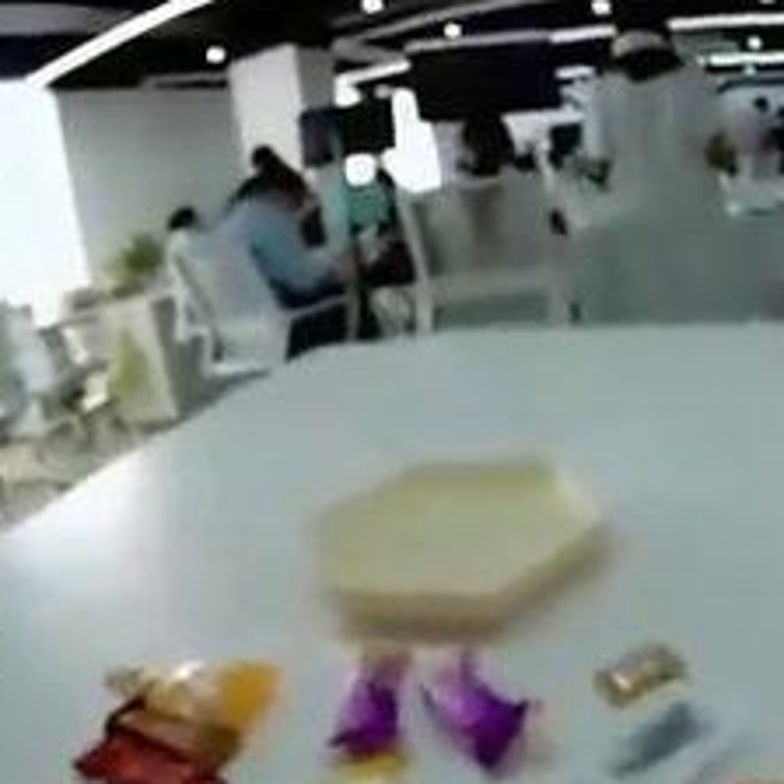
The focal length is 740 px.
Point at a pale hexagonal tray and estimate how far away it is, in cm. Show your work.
Pixel: (446, 547)
Edges: (317, 556), (603, 537)
Apparent size = √((603 - 317)² + (556 - 537)²) = 287 px
Actual size ≈ 19.9 cm
Distance from the camera = focal length × actual size / apparent size = 740 × 19.9 / 287 = 51.3 cm
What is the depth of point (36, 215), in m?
4.47
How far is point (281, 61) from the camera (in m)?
5.35
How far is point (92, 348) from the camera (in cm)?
393.3
